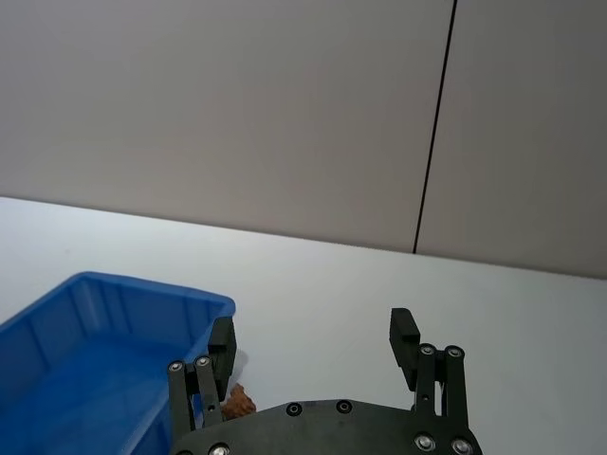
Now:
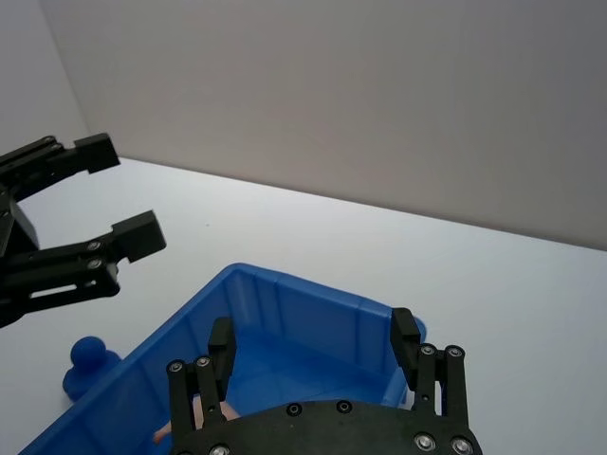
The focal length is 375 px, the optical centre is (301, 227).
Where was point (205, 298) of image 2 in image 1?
[49, 301]
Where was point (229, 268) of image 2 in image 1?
[76, 276]
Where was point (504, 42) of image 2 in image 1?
[307, 97]
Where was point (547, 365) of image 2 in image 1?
[342, 332]
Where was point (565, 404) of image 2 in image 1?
[348, 355]
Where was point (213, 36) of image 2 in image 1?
[74, 79]
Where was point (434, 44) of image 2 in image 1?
[260, 95]
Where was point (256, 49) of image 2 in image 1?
[115, 93]
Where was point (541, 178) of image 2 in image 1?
[348, 198]
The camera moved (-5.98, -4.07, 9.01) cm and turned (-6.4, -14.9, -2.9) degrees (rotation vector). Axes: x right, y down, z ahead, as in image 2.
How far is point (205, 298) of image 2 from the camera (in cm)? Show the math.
Same point in image 1: (49, 301)
Lens distortion: small
Without the rotation = (49, 301) rotated by (6.4, 14.9, 2.9) degrees = (172, 243)
Disparity in y = 243 - 298 = -55 px
Pixels from centre = 243 - 227 = 16 px
Depth = (focal length * move down - pixels from centre * move ahead) / disparity = (375 * (-4.07) - 16 * 9.01) / (-55) = (-1526.25 - 144.16) / (-55) = -1670.41 / (-55) = 30.4 cm
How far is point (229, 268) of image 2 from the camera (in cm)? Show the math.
Same point in image 1: (76, 276)
Lens distortion: small
Without the rotation = (76, 276) rotated by (6.4, 14.9, 2.9) degrees = (193, 223)
Disparity in y = 223 - 268 = -45 px
Pixels from centre = 223 - 227 = -4 px
Depth = (focal length * move down - pixels from centre * move ahead) / disparity = (375 * (-4.07) - (-4) * 9.01) / (-45) = (-1526.25 - (-36.04)) / (-45) = -1490.21 / (-45) = 33.1 cm
